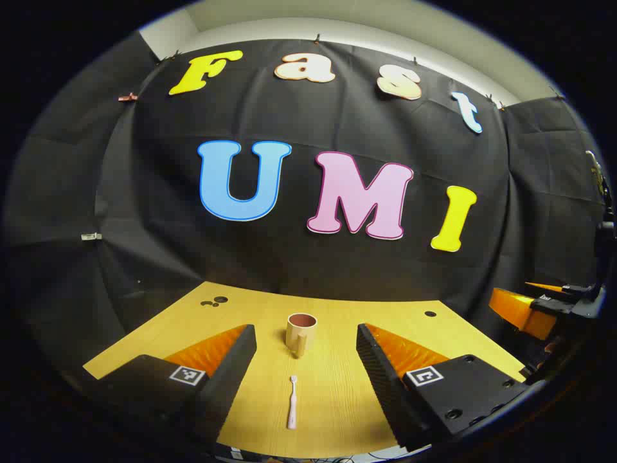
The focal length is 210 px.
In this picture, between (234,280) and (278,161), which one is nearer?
(278,161)

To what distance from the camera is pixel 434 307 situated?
71.2 centimetres

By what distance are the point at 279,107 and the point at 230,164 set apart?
308 millimetres

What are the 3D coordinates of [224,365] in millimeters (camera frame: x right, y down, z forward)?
(-46, 82, 82)

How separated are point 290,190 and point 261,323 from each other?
504 mm

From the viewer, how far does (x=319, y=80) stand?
62.2cm

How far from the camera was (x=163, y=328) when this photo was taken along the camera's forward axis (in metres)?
0.40

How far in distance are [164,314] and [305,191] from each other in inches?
25.82

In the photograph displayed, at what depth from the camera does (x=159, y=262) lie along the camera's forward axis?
691 millimetres

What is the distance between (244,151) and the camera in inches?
25.79

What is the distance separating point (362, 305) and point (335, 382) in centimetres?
45.3

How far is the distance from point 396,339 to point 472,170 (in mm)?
919

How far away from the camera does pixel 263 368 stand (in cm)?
35.9

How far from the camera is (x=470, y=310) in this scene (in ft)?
2.40

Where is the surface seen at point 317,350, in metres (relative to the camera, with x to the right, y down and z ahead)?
(0.025, 0.351, 0.456)

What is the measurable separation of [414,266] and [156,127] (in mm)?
1304

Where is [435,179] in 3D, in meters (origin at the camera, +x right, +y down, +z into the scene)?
(0.490, -0.233, 0.665)

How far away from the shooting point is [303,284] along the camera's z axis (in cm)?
78.5

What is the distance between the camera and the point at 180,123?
2.024 feet
